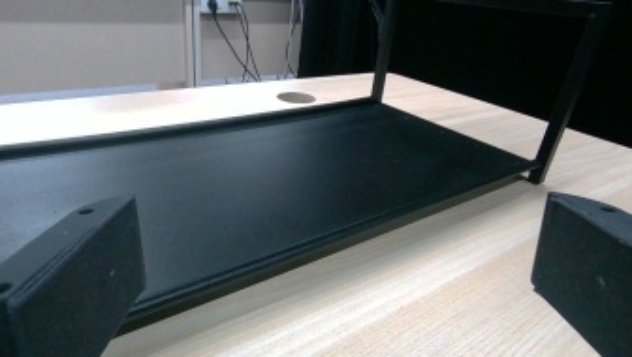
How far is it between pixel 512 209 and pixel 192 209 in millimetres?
219

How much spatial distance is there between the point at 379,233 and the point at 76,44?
5.032 feet

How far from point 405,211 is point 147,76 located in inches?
61.84

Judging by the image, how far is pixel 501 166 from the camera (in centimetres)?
32.4

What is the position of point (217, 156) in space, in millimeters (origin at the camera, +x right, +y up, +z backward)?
(-73, 16, -299)

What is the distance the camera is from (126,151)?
11.49 inches

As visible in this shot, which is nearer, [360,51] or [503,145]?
[503,145]

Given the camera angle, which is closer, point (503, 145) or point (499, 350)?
point (499, 350)

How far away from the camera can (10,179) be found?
24.1 cm

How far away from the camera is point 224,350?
16.3 centimetres

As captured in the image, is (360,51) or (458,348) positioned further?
(360,51)

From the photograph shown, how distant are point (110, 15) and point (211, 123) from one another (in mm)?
1354

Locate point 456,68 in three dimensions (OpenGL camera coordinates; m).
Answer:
(0.435, 0.343, -1.280)

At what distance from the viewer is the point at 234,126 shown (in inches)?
13.97

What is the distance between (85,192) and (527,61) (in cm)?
114.3

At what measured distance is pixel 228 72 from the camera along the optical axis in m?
1.75

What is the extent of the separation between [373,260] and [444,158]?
5.69 inches

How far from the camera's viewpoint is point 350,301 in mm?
196

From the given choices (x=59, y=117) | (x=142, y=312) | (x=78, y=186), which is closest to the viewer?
(x=142, y=312)

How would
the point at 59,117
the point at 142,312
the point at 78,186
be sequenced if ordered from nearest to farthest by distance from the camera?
the point at 142,312 < the point at 78,186 < the point at 59,117

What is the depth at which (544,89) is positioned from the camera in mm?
1060

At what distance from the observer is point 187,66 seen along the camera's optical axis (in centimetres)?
164.3

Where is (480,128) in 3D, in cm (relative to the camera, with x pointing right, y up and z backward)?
(18.1, 5.5, -45.5)
